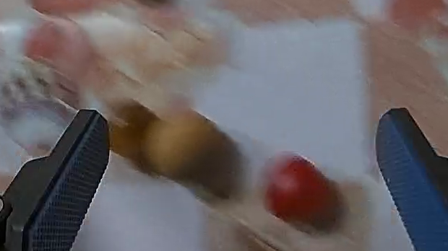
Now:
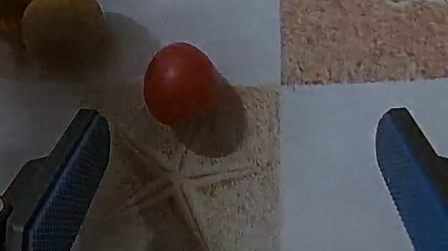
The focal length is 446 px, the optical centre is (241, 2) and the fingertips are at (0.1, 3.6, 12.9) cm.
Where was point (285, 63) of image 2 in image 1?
[370, 160]
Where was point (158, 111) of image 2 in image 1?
[273, 209]
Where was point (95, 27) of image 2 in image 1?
[216, 147]
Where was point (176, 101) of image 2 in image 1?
[288, 200]
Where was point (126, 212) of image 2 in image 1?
out of view
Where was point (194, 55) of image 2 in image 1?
[299, 162]
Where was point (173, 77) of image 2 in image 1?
[284, 181]
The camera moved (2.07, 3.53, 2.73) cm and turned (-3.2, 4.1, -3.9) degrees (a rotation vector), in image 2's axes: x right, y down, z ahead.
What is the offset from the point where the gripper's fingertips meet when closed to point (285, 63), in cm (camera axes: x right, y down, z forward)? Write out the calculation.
In image 1: (370, 160)
Lens distortion: too large to triangulate
Depth ≈ 13.7 cm
Right of the camera = (x - centre x) * depth / focal length = (285 - 241) * 13.7 / 446 = 1.4 cm
Down from the camera = (y - centre y) * depth / focal length = (63 - 2) * 13.7 / 446 = 1.9 cm
From the fingertips = (right, down, depth) - fingertips = (1.4, 1.9, 13.7) - (0.1, 3.6, 12.9) = (1.3, -1.7, 0.8) cm
Between the fingers? maybe
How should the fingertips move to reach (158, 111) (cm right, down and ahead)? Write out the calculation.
In image 1: (273, 209)
Lens distortion: too large to triangulate
Depth ≈ 12.2 cm
Right of the camera ≈ -2.4 cm
Down from the camera ≈ 3.1 cm
From the fingertips = (right, down, depth) - fingertips = (-2.4, 3.1, 12.2) - (0.1, 3.6, 12.9) = (-2.5, -0.5, -0.7) cm
Between the fingers? maybe
